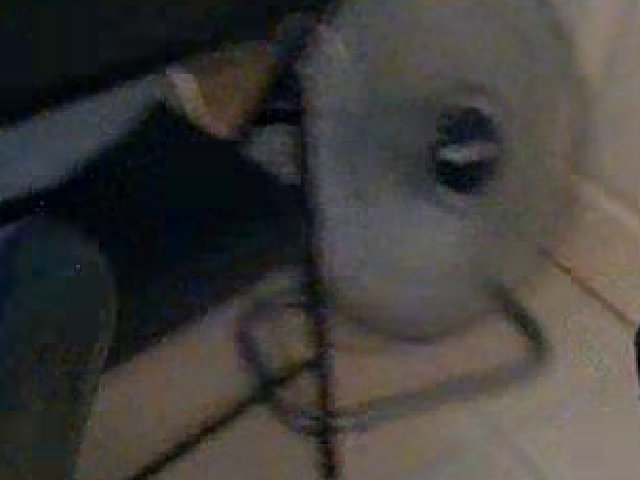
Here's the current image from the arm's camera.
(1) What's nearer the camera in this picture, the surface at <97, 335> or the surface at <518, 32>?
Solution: surface at <97, 335>
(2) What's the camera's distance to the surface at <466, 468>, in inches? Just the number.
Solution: 39.5
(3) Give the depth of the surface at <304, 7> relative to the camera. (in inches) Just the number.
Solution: 26.4
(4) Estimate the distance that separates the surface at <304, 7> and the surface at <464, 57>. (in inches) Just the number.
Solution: 11.5
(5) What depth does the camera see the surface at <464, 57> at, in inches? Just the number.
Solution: 36.0
